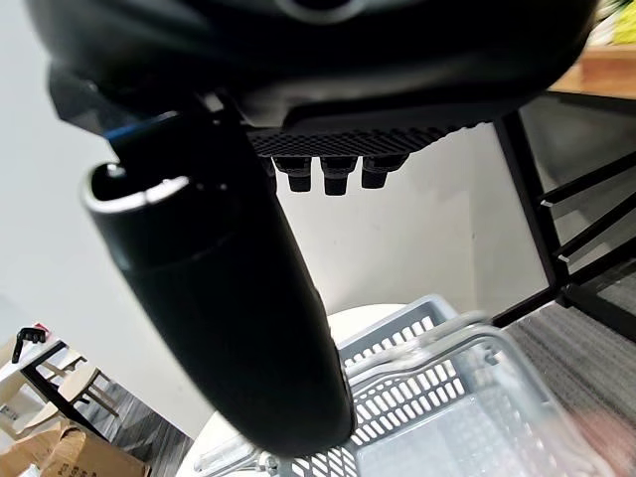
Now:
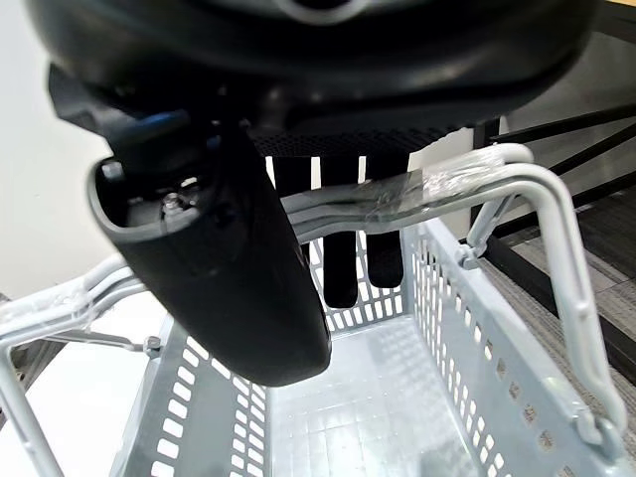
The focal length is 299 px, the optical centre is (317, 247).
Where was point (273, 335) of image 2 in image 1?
on the gripper
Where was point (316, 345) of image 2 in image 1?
on the gripper
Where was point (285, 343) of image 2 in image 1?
on the gripper
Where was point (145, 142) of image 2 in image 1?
on the gripper
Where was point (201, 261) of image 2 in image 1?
on the gripper
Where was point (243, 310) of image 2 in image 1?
on the gripper
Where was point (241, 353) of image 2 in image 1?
on the gripper
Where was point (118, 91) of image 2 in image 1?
on the gripper
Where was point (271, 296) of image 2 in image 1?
on the gripper
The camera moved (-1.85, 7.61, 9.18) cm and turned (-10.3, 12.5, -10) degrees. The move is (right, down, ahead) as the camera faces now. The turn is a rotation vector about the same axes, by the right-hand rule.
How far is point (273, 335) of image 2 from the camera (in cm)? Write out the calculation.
In image 1: it moves with the camera, so can't triangulate
Estimated depth ≈ 6.9 cm
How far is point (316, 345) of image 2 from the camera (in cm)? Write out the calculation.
In image 1: it moves with the camera, so can't triangulate
Estimated depth ≈ 7.8 cm
